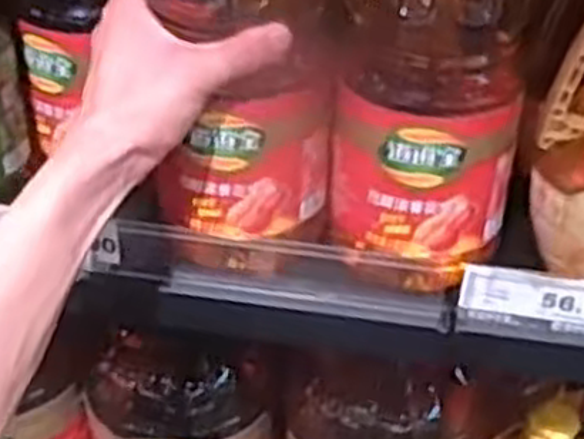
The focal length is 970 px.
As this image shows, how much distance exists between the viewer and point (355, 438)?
70.6 cm

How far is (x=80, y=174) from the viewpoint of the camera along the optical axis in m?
0.507

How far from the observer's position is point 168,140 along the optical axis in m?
0.535

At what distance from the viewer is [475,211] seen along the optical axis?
57.9 cm

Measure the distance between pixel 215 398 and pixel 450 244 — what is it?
0.798ft

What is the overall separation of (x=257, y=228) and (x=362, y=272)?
0.244 ft

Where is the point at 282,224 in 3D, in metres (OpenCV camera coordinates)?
(-0.006, 0.003, 0.604)

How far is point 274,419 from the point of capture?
0.779 metres

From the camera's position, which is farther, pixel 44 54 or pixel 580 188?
pixel 44 54

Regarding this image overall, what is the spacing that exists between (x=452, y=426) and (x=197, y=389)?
19.6cm

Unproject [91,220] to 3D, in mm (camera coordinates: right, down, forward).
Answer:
(-104, 1, 512)

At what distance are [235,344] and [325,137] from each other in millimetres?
245

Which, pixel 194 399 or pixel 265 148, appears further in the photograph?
pixel 194 399

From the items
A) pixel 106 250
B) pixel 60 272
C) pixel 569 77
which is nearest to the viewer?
pixel 60 272

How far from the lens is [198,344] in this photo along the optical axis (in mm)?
780

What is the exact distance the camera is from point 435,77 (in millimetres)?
553

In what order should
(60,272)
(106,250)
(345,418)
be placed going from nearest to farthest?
(60,272), (106,250), (345,418)

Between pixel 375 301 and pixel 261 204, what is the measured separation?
93mm

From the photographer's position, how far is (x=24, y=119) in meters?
0.653

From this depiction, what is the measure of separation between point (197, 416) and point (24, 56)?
286 mm

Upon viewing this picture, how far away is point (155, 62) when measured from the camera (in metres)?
0.526

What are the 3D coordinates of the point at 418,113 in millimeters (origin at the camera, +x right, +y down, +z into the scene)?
(72, -60, 556)
